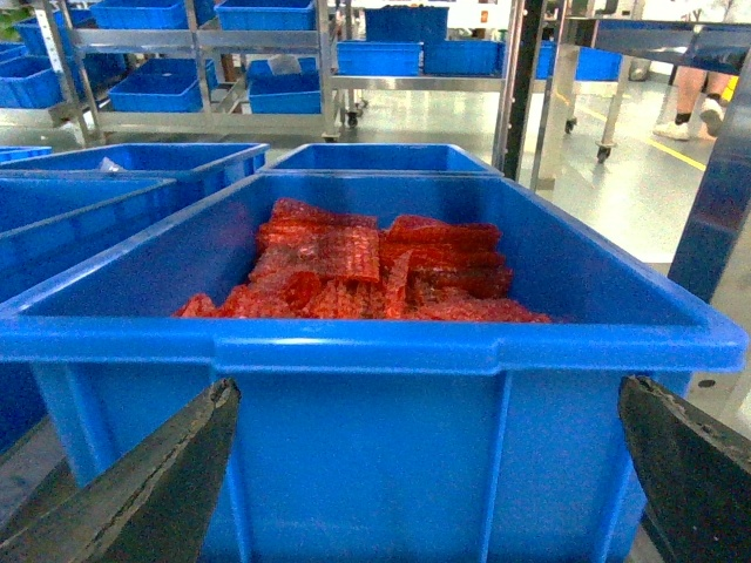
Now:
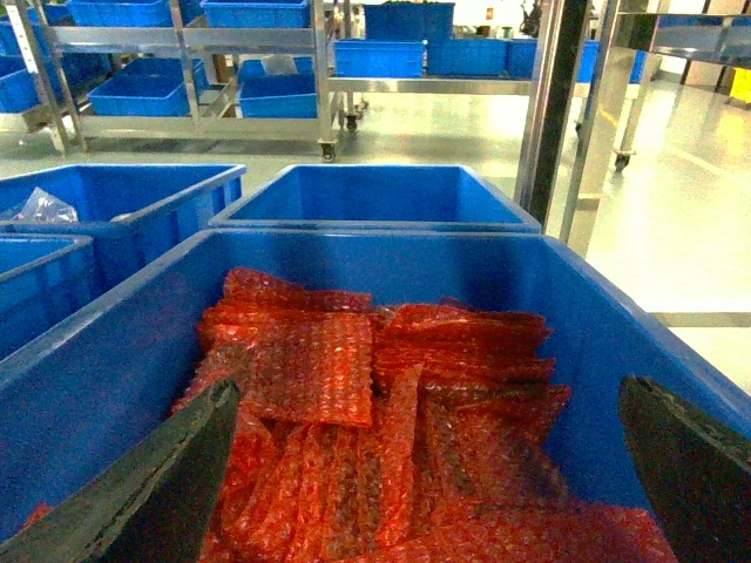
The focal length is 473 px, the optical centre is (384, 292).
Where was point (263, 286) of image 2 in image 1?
[300, 211]
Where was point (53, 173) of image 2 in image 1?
[108, 149]
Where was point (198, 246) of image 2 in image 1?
[251, 184]
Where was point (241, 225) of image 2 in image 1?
[281, 172]
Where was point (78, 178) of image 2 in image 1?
[127, 155]
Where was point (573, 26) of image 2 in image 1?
[532, 26]
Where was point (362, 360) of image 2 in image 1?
[372, 248]
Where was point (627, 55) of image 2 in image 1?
[573, 50]
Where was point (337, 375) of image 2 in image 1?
[356, 254]
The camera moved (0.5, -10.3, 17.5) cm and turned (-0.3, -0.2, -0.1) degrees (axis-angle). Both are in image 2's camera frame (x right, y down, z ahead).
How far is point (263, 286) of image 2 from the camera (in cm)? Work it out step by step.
In image 1: (300, 211)
Lens distortion: small
With the camera's turn undone = (300, 211) rotated by (0.3, 0.2, 0.1) degrees = (302, 208)
Shift in y = 208 - 286 = -78 px
Pixels from centre = 208 - 292 = -84 px
Depth = (focal length · move down - pixels from centre · move ahead) / shift = (473 · (-10.3) - (-84) · 17.5) / (-78) = (-4871.9 - (-1470)) / (-78) = -3401.9 / (-78) = 43.6 cm
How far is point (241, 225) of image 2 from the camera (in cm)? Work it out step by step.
In image 1: (281, 172)
Lens distortion: small
With the camera's turn undone = (281, 172) rotated by (0.3, 0.2, 0.1) degrees = (283, 169)
Shift in y = 169 - 225 = -56 px
Pixels from centre = 169 - 292 = -123 px
Depth = (focal length · move down - pixels from centre · move ahead) / shift = (473 · (-10.3) - (-123) · 17.5) / (-56) = (-4871.9 - (-2152.5)) / (-56) = -2719.4 / (-56) = 48.6 cm
